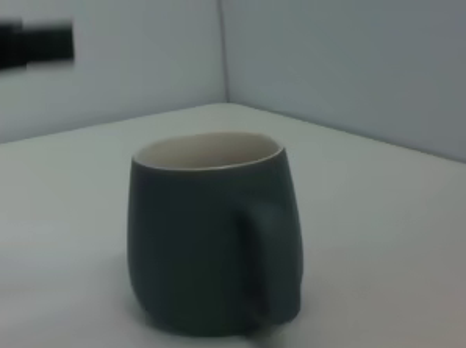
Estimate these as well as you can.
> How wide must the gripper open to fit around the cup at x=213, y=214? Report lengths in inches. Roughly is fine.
Best guess: 3in.
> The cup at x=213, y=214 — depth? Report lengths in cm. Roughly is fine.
Around 46cm.
